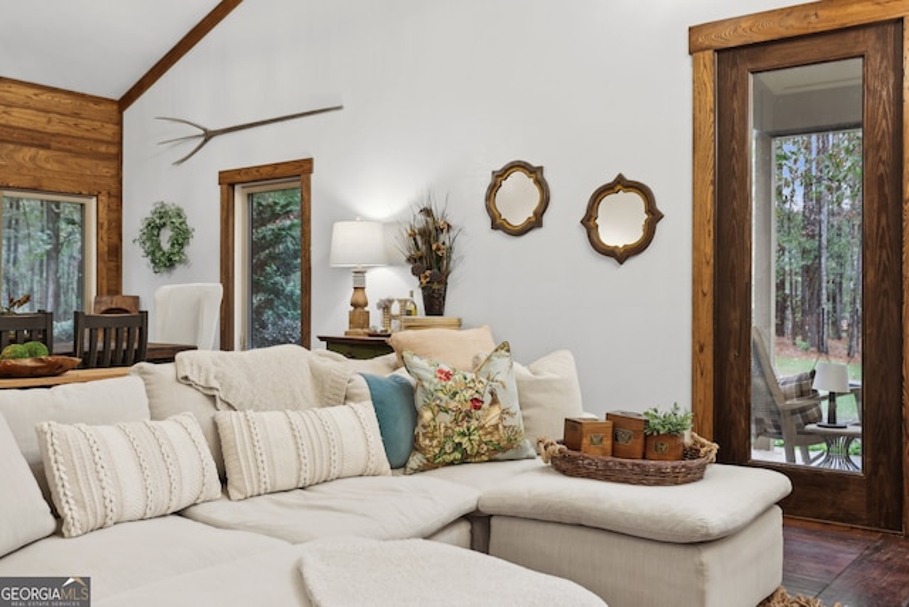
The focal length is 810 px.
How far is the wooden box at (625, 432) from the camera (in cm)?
263.1
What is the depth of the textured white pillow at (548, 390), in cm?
325.4
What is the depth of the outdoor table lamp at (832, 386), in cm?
370.1
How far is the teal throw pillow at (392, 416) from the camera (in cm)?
296.3
